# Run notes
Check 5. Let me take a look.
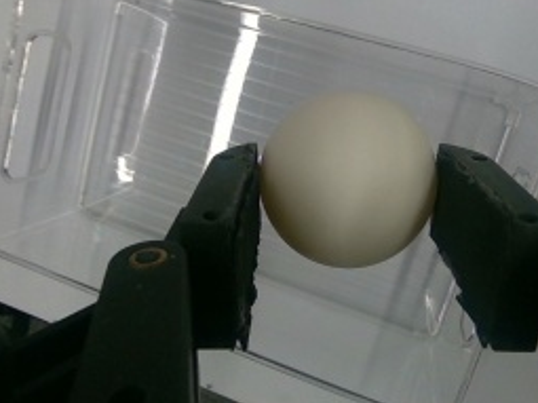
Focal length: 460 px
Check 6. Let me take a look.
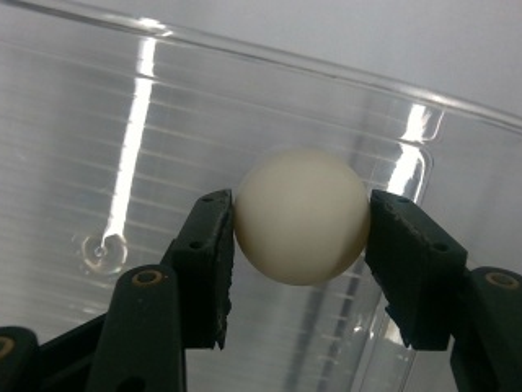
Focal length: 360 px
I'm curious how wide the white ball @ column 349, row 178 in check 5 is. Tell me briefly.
My estimate is 3.6 cm.
